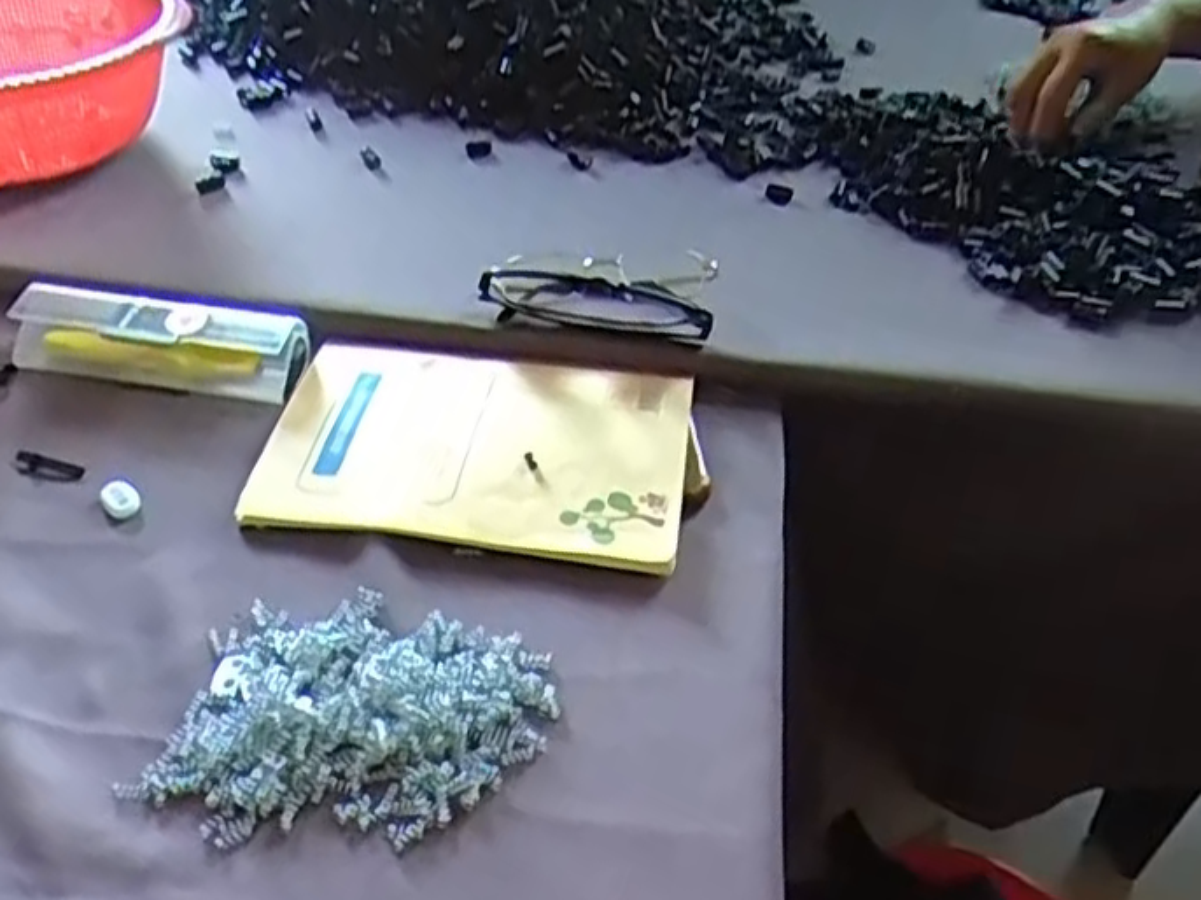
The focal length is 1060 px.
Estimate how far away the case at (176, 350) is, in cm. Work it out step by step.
Opposite edges: (5, 315), (310, 358)
Physical size ≈ 16.6 cm
Size in pixels = sqrt((310 - 5)^2 + (358 - 315)^2) = 308 px
Depth = focal length * physical size / size in pixels = 1060 * 16.6 / 308 = 57.1 cm
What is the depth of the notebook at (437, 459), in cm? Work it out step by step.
Opposite edges: (266, 439), (685, 491)
Physical size ≈ 21.2 cm
Size in pixels = sqrt((685 - 266)^2 + (491 - 439)^2) = 422 px
Depth = focal length * physical size / size in pixels = 1060 * 21.2 / 422 = 53.3 cm
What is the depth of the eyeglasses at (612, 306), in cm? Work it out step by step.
Opposite edges: (476, 286), (714, 316)
Physical size ≈ 13.7 cm
Size in pixels = sqrt((714 - 476)^2 + (316 - 286)^2) = 240 px
Depth = focal length * physical size / size in pixels = 1060 * 13.7 / 240 = 60.5 cm
